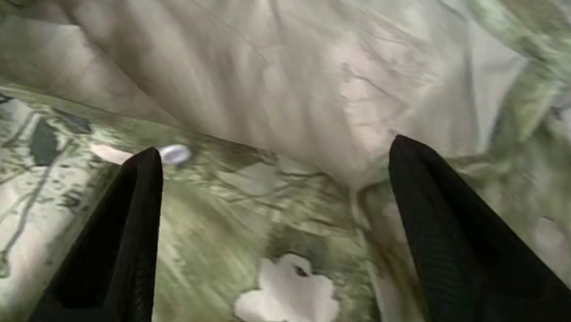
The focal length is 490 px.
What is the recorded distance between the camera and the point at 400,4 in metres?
0.305

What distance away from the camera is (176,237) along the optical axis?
8.35 inches

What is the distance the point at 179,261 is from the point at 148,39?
10.4cm

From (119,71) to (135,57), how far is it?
0.014 m

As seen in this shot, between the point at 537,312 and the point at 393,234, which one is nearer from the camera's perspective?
the point at 537,312

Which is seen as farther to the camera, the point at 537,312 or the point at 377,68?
the point at 377,68

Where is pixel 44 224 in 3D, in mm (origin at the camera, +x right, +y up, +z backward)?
(-94, -25, -176)

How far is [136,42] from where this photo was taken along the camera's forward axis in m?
0.218

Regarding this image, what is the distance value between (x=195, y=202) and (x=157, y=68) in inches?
2.56

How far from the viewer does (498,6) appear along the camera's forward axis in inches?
12.94

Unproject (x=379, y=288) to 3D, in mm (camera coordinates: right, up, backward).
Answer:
(43, -60, -231)

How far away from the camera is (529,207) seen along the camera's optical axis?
32.0 centimetres

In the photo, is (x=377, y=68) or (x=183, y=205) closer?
(x=183, y=205)

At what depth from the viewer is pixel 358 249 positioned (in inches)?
9.21

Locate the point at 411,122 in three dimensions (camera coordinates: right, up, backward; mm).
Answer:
(71, 22, -289)

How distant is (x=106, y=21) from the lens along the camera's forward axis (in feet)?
0.702

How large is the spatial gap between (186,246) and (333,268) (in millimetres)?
69

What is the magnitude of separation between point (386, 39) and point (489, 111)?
81 mm

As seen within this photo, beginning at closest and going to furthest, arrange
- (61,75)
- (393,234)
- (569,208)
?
(61,75) < (393,234) < (569,208)

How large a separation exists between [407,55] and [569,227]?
157 millimetres

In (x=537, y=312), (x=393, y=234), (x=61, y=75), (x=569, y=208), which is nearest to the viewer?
(x=537, y=312)

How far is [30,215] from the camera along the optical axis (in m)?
0.177

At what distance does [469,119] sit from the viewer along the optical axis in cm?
30.7
